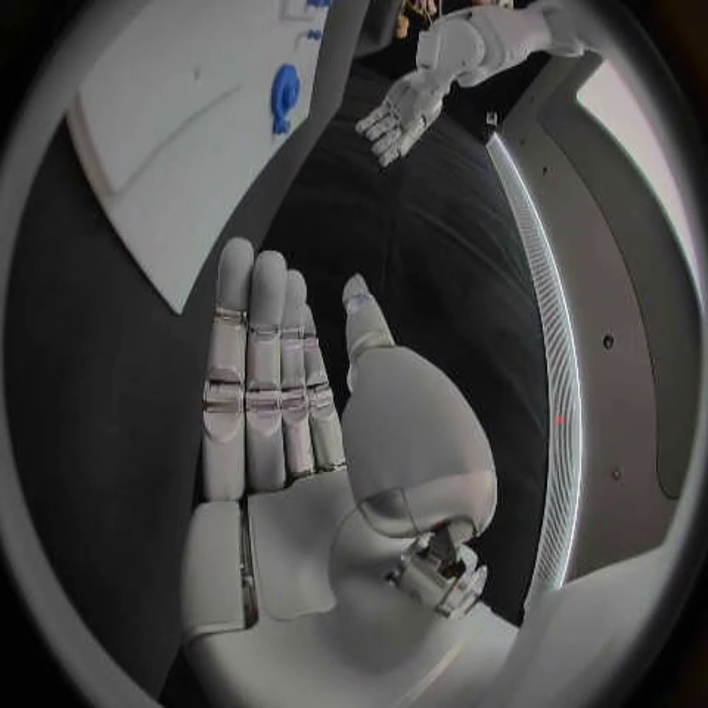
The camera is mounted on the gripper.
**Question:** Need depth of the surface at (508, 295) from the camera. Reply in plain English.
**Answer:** The surface at (508, 295) is at a depth of 97.4 centimeters.

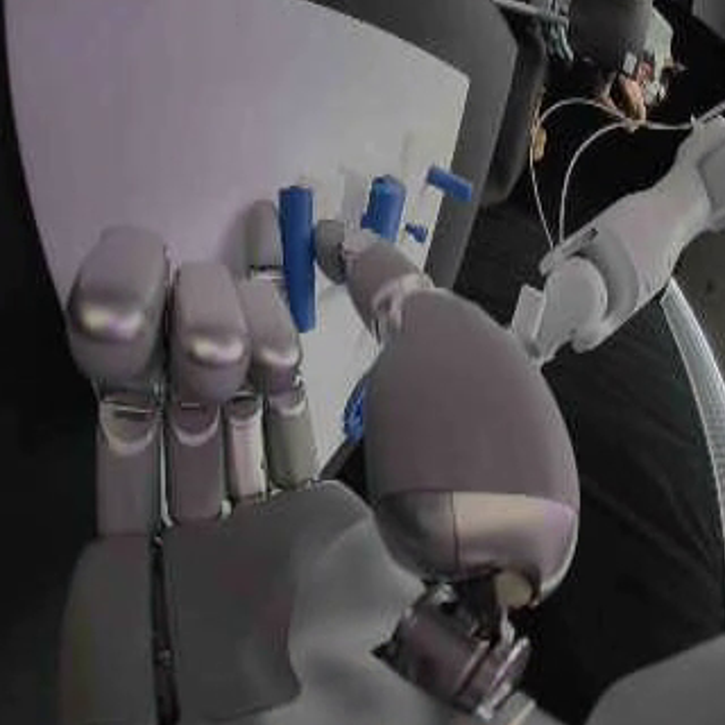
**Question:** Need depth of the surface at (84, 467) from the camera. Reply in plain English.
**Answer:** The surface at (84, 467) is at a depth of 9.6 centimeters.

